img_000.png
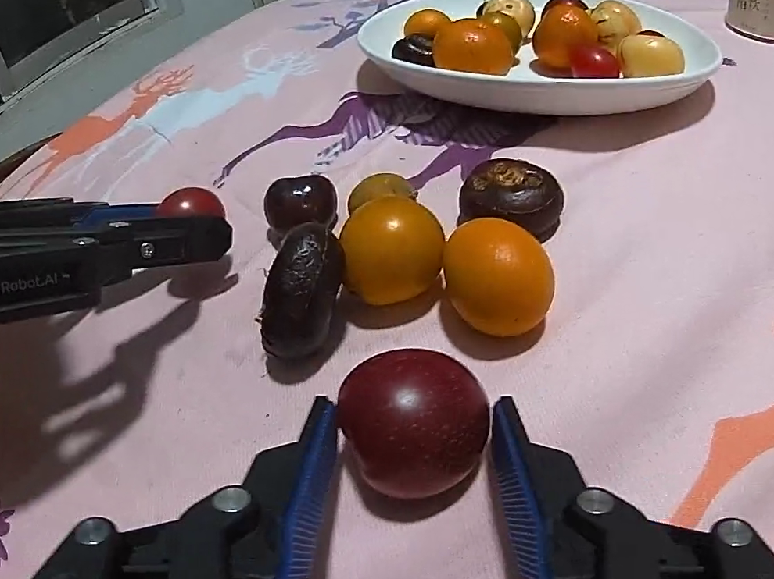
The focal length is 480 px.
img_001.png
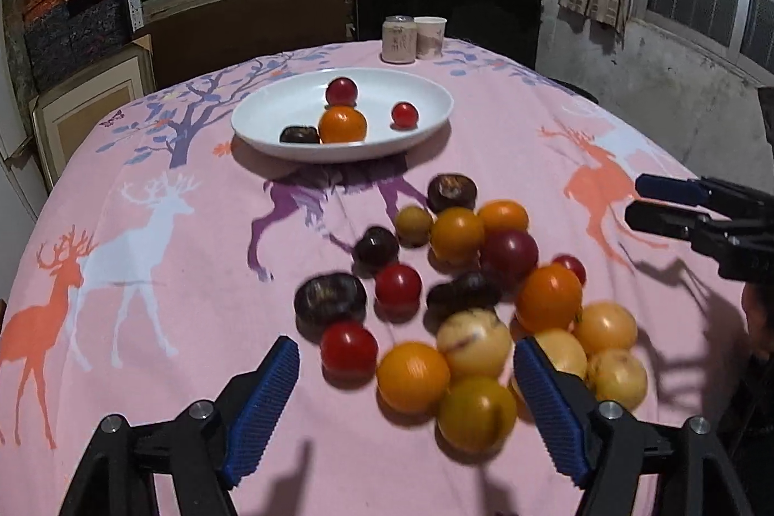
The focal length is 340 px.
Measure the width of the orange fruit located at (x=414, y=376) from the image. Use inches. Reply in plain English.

My estimate is 1.4 in.

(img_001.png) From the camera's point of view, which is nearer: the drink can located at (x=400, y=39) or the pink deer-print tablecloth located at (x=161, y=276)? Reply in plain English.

The pink deer-print tablecloth is closest.

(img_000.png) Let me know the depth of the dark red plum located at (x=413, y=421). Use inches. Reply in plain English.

Its depth is about 4.2 in.

